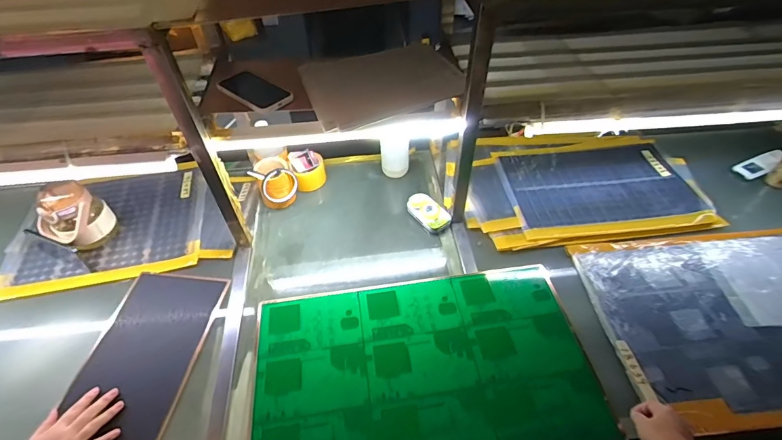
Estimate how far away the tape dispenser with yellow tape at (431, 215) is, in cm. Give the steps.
Edge pixels: (410, 196), (445, 229)
Actual size: about 12.3 cm
Size in pixels = sqrt((445 - 410)^2 + (229 - 196)^2) = 48 px
Focal length: about 400 px
Distance from the camera = focal length * actual size / size in pixels = 400 * 12.3 / 48 = 102.5 cm
